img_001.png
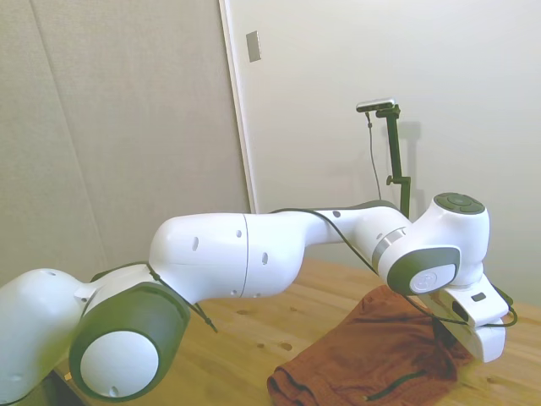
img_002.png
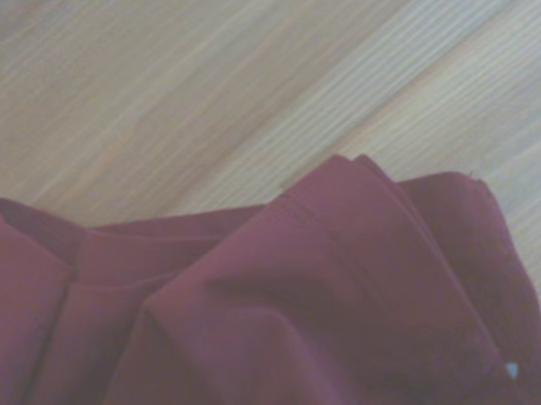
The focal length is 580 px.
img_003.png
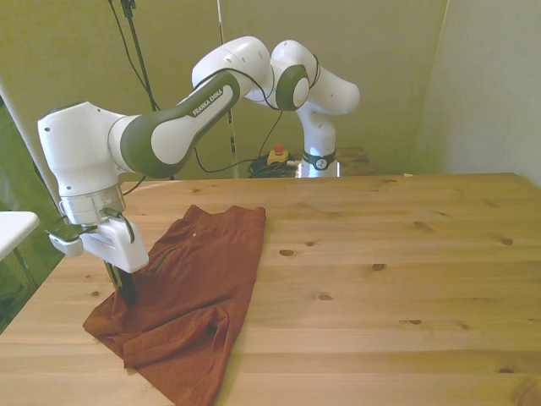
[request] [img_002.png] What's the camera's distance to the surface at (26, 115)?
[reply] 7.5 in.
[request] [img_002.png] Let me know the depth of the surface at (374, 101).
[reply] 6.7 in.
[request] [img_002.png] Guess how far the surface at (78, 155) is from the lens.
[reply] 7.3 in.
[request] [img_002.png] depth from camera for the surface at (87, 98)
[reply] 7.4 in.
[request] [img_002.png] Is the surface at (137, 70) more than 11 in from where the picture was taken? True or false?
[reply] False.
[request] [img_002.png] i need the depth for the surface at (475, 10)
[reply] 6.7 in.
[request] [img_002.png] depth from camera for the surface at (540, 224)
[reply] 6.2 in.
